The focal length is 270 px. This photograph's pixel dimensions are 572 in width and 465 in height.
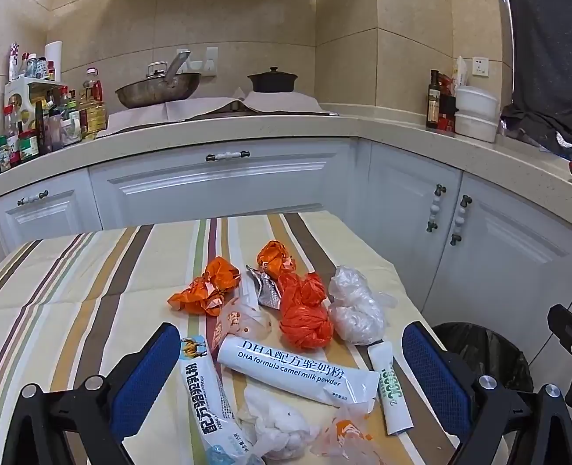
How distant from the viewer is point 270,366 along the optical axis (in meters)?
0.192

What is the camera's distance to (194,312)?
270mm

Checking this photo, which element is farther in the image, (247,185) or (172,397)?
(247,185)

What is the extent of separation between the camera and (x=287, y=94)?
86.3cm

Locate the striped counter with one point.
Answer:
(50, 283)

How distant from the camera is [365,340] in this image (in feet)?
0.730

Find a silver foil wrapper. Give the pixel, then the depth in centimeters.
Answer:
(265, 287), 29.6 centimeters

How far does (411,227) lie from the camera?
66.8 cm

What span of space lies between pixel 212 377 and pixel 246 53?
128.9 cm

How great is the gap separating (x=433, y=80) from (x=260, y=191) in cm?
76.9

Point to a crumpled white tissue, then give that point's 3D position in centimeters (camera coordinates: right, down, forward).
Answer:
(280, 427), at (-0.4, 12.0, 13.6)

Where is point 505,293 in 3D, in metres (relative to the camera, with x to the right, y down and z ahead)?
(0.450, 0.117, 0.408)

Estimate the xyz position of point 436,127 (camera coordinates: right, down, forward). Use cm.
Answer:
(56.9, -41.0, 86.4)

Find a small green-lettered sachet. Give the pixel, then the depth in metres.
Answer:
(392,390), 0.183 metres

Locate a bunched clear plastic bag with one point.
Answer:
(355,305)

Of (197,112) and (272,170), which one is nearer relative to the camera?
(197,112)

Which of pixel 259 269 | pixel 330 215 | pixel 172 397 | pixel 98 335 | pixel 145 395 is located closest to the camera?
pixel 145 395

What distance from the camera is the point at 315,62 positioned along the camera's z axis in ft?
3.832

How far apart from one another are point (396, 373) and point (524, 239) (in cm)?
40.2

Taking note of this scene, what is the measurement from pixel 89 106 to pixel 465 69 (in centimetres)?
144.9

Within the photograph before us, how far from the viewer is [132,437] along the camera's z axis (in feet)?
0.460

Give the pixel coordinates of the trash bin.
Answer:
[484,357]

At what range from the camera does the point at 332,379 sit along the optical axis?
0.186 meters
